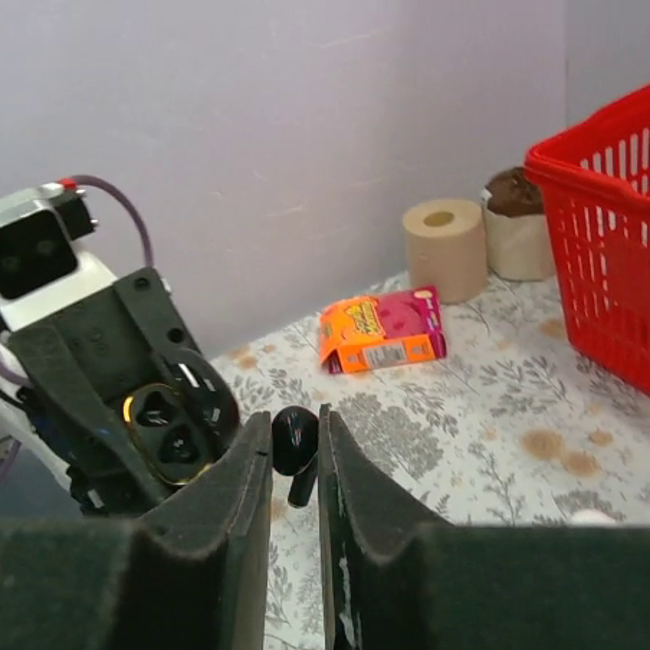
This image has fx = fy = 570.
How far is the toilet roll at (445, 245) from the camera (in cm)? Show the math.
Physical size ≈ 13.9 cm
Endpoints: (440, 201), (452, 302)
Size in the image = √((452 - 440)² + (302 - 201)²) = 102 px
Distance from the camera = focal length · physical size / size in the image = 570 · 13.9 / 102 = 77.7 cm
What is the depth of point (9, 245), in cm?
25.9
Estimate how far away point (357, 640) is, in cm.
6.2
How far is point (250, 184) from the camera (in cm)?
77.0
